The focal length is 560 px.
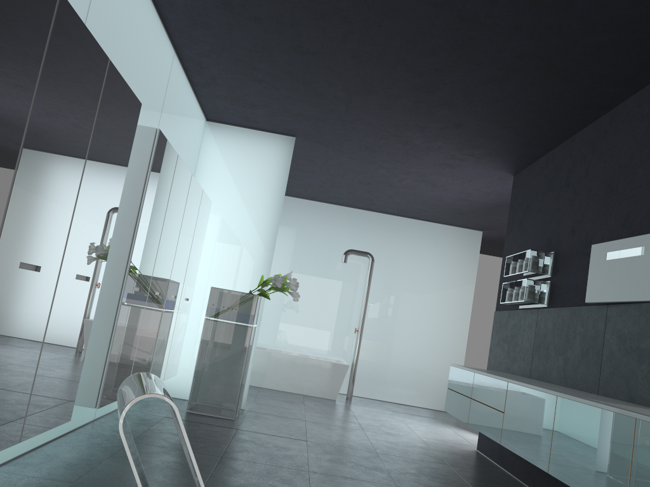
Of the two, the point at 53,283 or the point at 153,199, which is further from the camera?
the point at 153,199

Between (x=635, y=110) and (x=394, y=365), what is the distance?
7.36 meters

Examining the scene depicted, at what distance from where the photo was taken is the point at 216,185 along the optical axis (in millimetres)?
7720

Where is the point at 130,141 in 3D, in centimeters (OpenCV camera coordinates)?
(-134, -79, 388)

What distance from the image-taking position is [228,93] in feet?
22.1

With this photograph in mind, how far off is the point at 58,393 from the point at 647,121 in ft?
16.4

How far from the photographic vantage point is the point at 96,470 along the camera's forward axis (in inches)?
155

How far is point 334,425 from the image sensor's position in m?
7.46

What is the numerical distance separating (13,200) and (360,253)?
8545 millimetres

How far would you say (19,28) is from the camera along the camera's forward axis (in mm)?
2342

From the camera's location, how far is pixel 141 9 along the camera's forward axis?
4709mm

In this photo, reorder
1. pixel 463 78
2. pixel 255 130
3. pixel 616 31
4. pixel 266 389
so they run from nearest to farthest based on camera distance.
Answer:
pixel 616 31 < pixel 463 78 < pixel 255 130 < pixel 266 389

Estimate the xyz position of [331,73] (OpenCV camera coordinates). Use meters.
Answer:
(0.07, -1.86, 5.72)

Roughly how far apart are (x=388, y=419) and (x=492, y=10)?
6416mm

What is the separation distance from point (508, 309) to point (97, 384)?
5.07 m

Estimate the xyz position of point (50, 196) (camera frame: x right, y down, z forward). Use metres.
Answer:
(-1.40, -0.30, 2.87)

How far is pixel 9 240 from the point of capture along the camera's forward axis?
256 cm

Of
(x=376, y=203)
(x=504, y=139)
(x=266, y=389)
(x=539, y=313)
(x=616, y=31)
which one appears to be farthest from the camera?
(x=376, y=203)

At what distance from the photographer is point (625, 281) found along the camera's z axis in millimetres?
4551

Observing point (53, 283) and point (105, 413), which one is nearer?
point (53, 283)

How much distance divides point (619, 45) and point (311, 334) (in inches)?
318

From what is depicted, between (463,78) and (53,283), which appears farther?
(463,78)

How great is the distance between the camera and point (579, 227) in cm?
569
